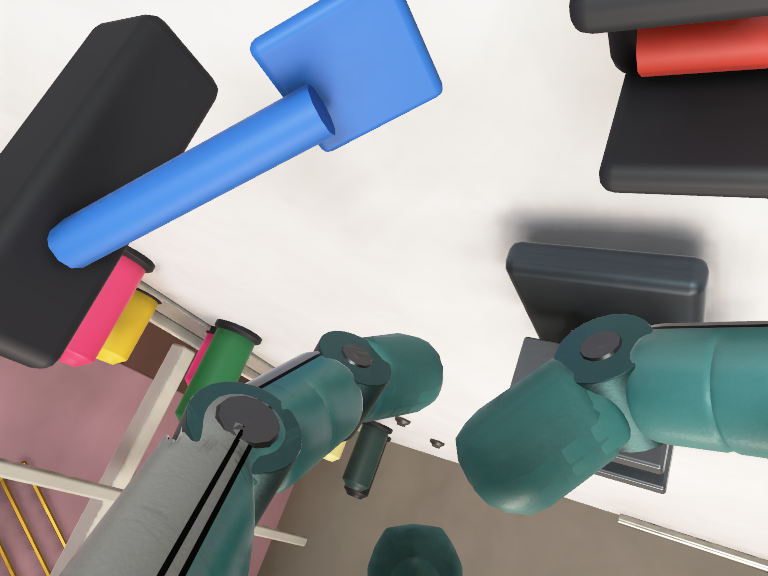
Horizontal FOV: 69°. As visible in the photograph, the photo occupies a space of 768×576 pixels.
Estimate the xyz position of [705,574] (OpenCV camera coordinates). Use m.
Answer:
(1.565, 1.394, 2.741)

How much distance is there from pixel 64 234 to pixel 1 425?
74.28 inches

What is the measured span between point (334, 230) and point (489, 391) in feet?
1.60

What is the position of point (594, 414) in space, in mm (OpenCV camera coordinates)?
(33, 20, 88)

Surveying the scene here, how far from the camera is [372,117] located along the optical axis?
22.1cm

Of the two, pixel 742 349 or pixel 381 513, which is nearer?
pixel 742 349

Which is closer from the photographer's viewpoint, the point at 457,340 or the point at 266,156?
the point at 266,156

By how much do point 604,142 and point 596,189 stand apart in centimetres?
4.8

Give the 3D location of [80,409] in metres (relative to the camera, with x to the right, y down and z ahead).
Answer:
(-1.042, 0.417, 1.933)

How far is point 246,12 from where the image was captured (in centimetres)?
35.1

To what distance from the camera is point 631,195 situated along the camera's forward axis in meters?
0.37

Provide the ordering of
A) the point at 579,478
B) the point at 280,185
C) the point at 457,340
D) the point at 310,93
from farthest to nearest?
the point at 457,340
the point at 280,185
the point at 310,93
the point at 579,478

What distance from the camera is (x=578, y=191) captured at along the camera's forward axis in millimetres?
391

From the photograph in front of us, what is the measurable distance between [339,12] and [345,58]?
1.7cm

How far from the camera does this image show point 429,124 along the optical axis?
0.38 meters

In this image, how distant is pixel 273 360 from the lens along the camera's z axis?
1446 millimetres

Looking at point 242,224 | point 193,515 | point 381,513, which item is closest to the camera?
point 193,515

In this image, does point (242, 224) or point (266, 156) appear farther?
point (242, 224)

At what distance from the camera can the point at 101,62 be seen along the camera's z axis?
244mm

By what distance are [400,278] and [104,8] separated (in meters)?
0.38

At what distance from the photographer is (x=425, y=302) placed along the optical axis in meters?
0.69

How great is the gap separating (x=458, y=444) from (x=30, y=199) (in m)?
0.20

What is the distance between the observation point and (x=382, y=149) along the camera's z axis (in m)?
0.43
